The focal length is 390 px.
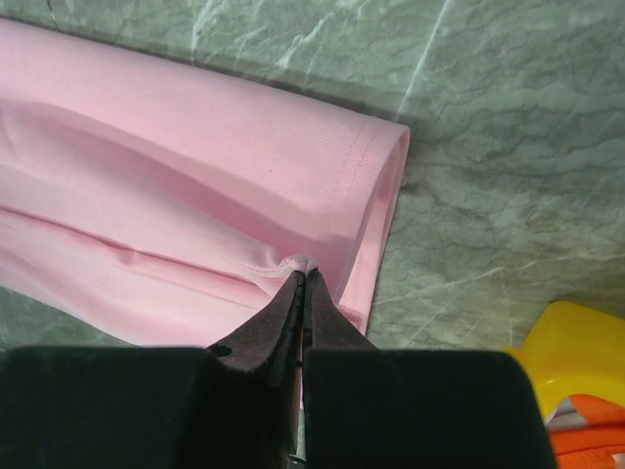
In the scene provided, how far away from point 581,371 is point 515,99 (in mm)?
109

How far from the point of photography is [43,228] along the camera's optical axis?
0.290 metres

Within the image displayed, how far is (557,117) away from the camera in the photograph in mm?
154

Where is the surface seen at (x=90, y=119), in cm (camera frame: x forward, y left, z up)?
(21.9, 13.3, 6.5)

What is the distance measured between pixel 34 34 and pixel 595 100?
0.285 m

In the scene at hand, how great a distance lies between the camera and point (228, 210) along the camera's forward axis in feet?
0.703

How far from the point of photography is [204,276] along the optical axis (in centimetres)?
25.1

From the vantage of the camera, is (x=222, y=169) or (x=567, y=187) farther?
(x=222, y=169)

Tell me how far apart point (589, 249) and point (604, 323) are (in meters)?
0.035

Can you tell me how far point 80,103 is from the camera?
21.7cm

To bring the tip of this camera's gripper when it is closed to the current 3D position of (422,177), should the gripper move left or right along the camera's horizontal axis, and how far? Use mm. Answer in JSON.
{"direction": "right", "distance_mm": 55}

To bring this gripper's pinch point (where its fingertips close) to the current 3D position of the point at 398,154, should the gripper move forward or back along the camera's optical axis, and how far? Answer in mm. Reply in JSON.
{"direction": "forward", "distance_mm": 25}

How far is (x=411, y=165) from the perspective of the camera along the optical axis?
18.6 cm

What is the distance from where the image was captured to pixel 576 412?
0.205 m

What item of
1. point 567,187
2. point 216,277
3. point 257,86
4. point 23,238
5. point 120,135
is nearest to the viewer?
point 567,187

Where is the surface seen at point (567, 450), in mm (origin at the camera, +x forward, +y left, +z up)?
(214, -140, -123)

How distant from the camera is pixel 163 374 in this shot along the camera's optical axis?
0.107 ft

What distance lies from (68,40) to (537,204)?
0.853 feet

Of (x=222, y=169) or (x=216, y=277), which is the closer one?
(x=222, y=169)

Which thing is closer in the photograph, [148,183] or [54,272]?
[148,183]

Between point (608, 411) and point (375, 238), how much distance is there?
148 mm

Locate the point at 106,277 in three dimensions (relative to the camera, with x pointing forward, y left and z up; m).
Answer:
(0.293, 0.164, -0.035)

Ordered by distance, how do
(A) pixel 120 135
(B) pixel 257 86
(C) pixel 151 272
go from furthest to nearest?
1. (C) pixel 151 272
2. (A) pixel 120 135
3. (B) pixel 257 86

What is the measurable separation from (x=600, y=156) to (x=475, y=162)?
48mm

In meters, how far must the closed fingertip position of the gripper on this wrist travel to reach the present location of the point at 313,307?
0.045

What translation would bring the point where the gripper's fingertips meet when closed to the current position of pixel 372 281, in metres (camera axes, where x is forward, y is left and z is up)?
(0.077, -0.036, -0.010)

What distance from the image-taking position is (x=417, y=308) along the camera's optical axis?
0.749 feet
